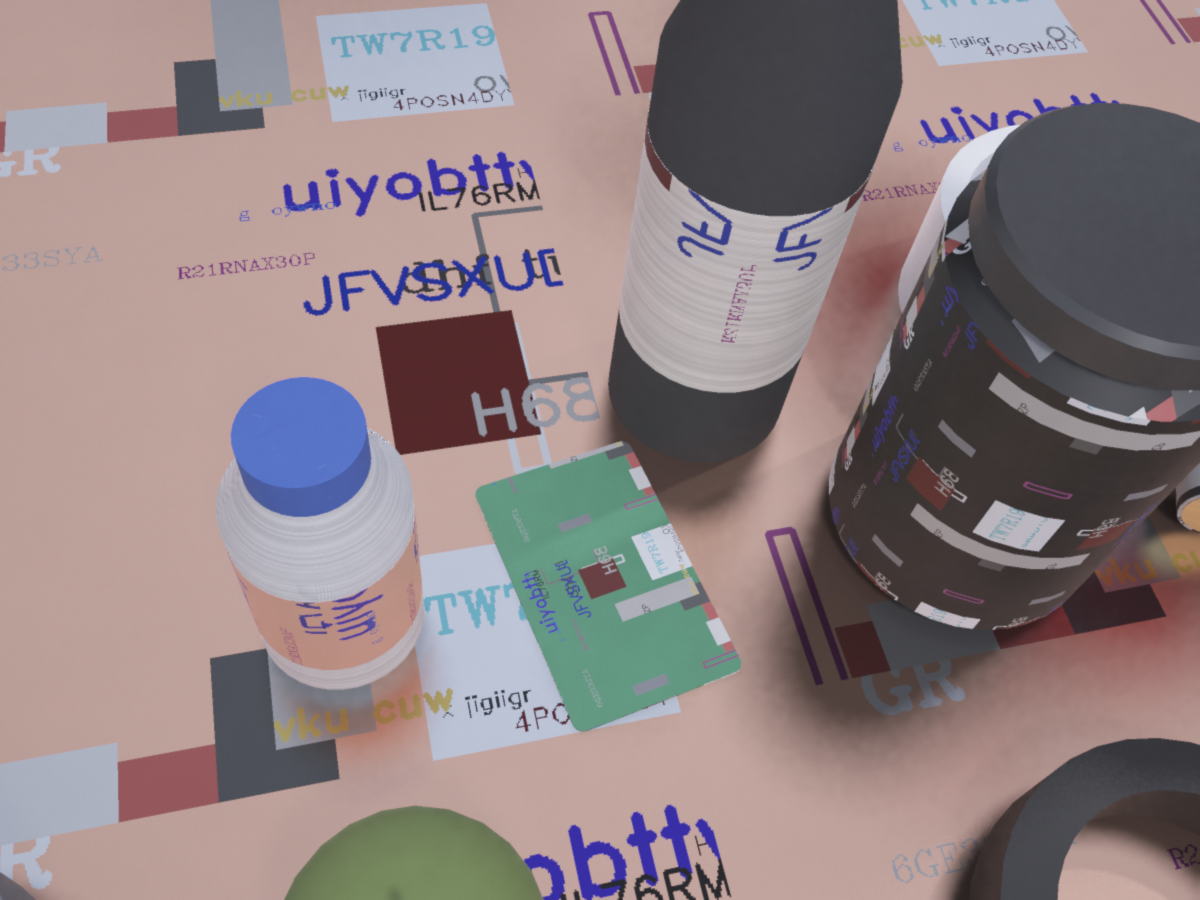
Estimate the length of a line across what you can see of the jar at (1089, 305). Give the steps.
Real size: about 15.3 cm
Endpoints: (940, 621), (1179, 115)
Size in pixels = sqrt((1179 - 940)^2 + (621 - 115)^2) = 560 px
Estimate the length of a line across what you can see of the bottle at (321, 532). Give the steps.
Real size: about 4.5 cm
Endpoints: (233, 565), (412, 499)
Size in pixels = sqrt((412 - 233)^2 + (565 - 499)^2) = 191 px
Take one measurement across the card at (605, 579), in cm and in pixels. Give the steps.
Real size: about 5.4 cm
Endpoints: (525, 614), (682, 547)
Size in pixels = sqrt((682 - 525)^2 + (614 - 547)^2) = 171 px
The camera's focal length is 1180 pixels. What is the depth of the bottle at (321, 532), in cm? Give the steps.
Distance = focal length * real size / size in pixels = 1180 * 4.5 / 191 = 27.8 cm
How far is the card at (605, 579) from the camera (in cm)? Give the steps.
Distance = focal length * real size / size in pixels = 1180 * 5.4 / 171 = 37.3 cm
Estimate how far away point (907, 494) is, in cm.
32.4
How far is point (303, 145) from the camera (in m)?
0.449
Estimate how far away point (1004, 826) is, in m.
0.316
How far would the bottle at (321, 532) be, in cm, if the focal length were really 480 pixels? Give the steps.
Distance = focal length * real size / size in pixels = 480 * 4.5 / 191 = 11.3 cm
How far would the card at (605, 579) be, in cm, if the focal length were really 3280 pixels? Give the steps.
Distance = focal length * real size / size in pixels = 3280 * 5.4 / 171 = 103.6 cm
